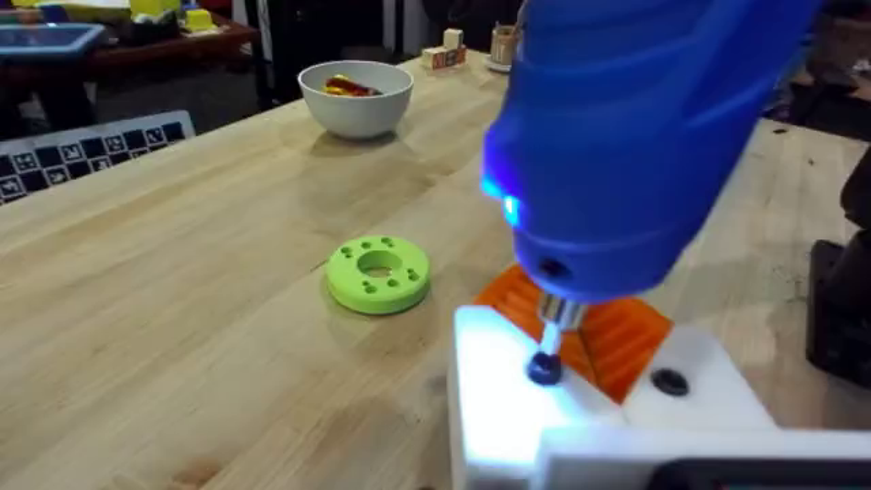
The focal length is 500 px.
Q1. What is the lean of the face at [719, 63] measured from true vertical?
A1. about 4°

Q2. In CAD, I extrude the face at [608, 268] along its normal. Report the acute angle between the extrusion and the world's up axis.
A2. about 79°

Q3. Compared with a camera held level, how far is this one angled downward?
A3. about 36°

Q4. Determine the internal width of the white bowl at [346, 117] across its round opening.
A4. about 14.2 cm

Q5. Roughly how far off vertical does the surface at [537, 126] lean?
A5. about 14°

